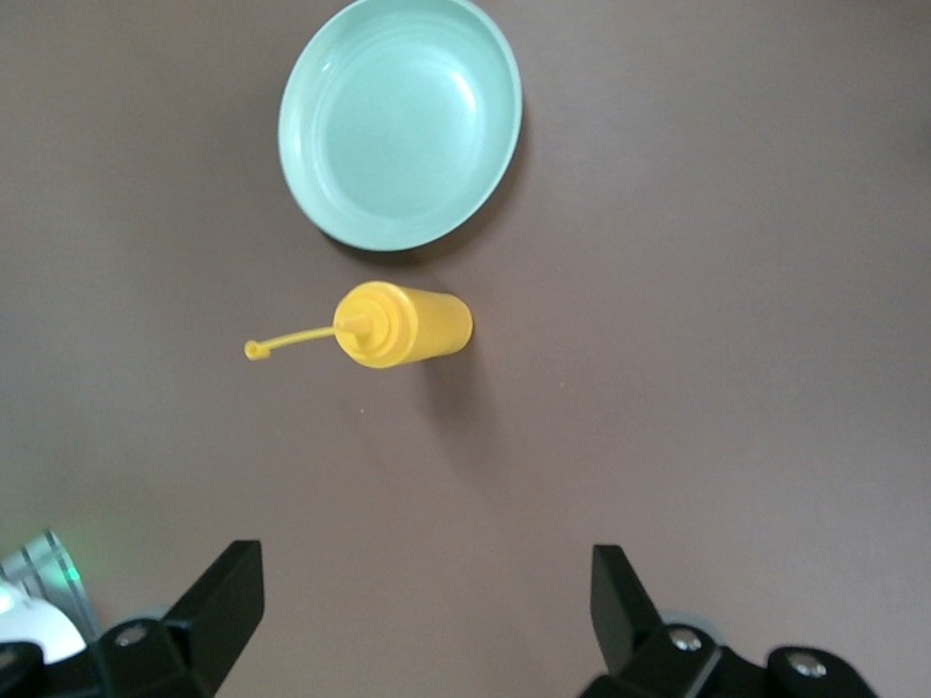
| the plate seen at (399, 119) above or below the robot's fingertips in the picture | Above. |
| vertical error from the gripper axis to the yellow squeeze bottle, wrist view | Up by 6 centimetres. |
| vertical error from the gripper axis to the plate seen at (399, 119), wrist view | Up by 21 centimetres. |
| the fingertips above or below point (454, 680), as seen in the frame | Above. |
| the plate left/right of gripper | Left. |
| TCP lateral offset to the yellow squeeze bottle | Left by 3 centimetres. |
